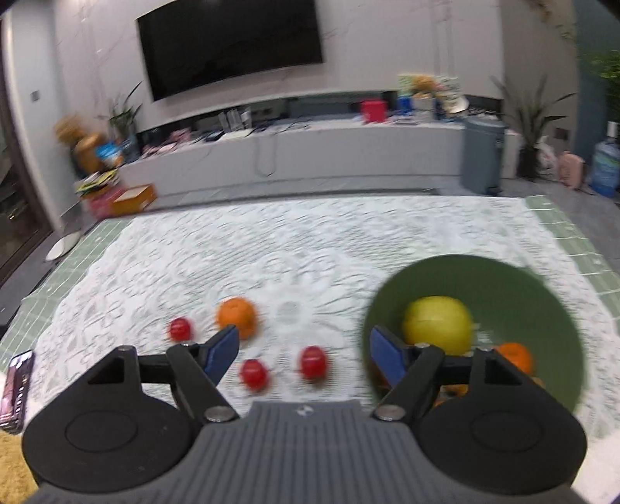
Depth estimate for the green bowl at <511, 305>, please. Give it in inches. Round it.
9
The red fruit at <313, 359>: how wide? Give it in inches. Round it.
1
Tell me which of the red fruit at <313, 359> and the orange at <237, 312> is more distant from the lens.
orange
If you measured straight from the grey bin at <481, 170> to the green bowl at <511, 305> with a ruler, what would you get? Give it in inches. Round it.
56
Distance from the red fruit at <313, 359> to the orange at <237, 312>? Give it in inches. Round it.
4
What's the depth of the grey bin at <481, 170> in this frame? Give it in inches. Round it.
52
